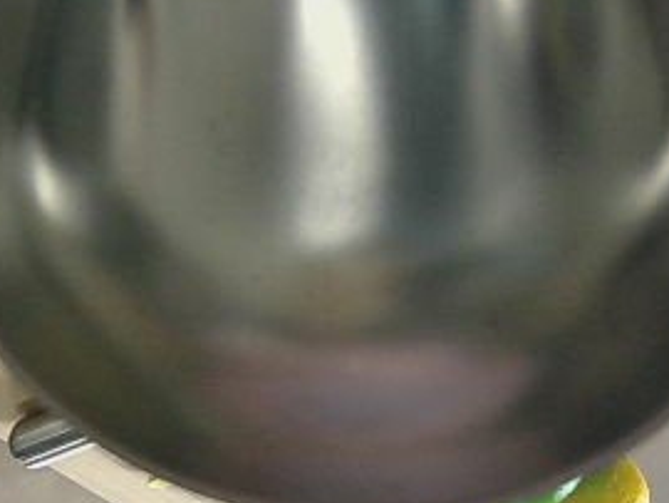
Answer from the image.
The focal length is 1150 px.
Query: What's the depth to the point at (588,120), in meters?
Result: 0.101
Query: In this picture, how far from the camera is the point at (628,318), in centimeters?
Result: 10.3
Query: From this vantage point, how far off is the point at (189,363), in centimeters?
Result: 9.8
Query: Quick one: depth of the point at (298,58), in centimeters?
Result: 9.3
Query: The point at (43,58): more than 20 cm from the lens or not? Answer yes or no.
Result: no
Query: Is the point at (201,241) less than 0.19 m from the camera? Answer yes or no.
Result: yes
